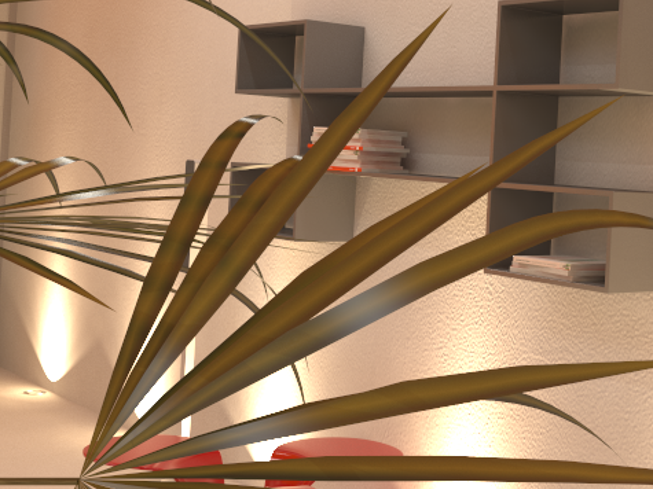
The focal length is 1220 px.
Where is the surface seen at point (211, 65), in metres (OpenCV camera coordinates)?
(-0.51, -0.79, 5.41)

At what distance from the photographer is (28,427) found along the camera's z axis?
601 centimetres

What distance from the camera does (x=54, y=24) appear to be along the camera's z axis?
693 cm

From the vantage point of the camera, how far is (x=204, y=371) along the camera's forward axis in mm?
1091

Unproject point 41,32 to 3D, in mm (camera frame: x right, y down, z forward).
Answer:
(-359, -270, 1567)

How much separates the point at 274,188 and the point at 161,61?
15.4 feet

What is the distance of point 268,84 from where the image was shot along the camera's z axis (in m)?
4.78

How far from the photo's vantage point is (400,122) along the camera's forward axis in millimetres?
4256

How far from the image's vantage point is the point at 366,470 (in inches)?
42.4

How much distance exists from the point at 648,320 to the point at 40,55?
4.72 meters

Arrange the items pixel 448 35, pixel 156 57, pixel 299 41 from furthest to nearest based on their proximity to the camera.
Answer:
pixel 156 57 → pixel 299 41 → pixel 448 35

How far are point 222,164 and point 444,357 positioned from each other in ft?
9.38

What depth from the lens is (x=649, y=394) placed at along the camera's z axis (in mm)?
3317

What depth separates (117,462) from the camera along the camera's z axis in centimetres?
368

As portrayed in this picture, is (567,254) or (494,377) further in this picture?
(567,254)

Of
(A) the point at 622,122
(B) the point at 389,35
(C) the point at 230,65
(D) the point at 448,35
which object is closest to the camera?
(A) the point at 622,122

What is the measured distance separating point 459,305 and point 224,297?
9.59ft

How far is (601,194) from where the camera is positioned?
3118 millimetres

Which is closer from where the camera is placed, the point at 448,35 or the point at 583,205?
the point at 583,205

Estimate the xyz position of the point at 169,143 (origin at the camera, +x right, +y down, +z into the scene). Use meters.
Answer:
(-0.72, -0.47, 5.73)

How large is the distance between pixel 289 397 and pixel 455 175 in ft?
4.31

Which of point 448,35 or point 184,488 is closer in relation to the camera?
point 184,488

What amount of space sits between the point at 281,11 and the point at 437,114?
1131 millimetres
